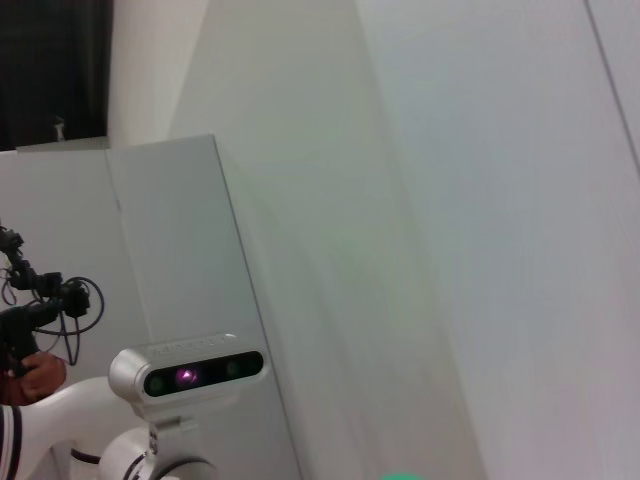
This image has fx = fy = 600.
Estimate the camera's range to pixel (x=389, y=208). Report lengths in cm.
90.8
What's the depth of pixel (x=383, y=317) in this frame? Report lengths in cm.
98.5
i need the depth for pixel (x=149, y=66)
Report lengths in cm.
222.9
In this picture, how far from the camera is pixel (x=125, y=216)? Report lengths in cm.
153.1
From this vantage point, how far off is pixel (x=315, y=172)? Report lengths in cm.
112.4
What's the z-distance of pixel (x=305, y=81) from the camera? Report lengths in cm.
109.9
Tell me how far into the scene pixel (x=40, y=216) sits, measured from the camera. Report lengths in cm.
146.2
